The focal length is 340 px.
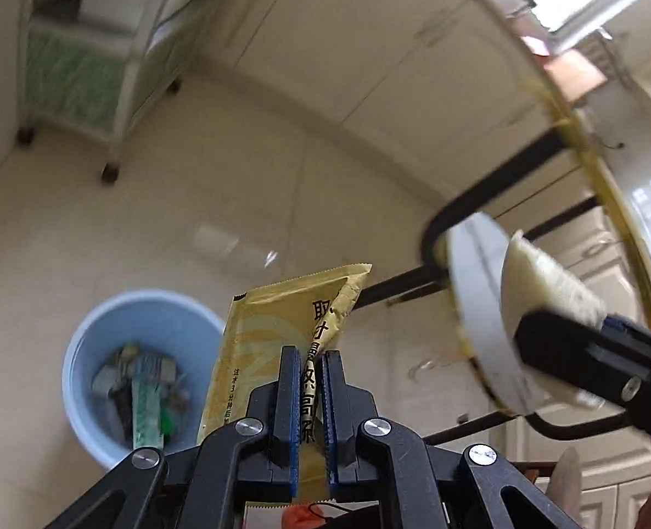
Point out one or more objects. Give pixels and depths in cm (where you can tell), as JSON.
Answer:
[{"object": "blue bin", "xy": [137, 373], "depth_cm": 55.7}, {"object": "yellow sachet", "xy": [277, 329]}]

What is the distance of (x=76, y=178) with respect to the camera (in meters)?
0.704

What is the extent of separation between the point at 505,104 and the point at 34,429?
65.09 inches

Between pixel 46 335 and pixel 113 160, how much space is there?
1.559 feet

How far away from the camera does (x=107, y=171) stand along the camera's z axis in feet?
2.471

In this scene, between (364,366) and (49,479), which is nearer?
(49,479)

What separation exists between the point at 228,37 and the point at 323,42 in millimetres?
321

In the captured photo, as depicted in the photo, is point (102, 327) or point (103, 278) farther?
point (103, 278)

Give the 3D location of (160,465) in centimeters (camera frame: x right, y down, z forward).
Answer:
(-3.5, 4.3, 6.1)

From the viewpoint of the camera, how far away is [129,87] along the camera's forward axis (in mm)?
627

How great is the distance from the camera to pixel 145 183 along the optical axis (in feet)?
2.678

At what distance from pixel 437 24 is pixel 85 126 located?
3.503ft

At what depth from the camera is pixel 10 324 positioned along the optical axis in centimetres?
49.7

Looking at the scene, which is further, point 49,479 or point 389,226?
point 389,226

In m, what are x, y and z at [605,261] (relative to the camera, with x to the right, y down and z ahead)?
(1.050, -0.022, 1.015)

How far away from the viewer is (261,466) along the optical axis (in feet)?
0.228

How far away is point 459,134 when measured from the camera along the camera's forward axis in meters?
1.235

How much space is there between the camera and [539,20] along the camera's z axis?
1206mm
